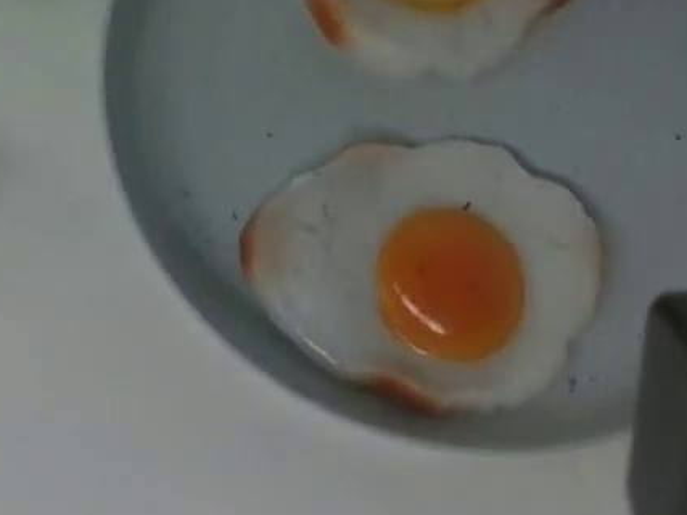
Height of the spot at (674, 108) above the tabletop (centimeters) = 0
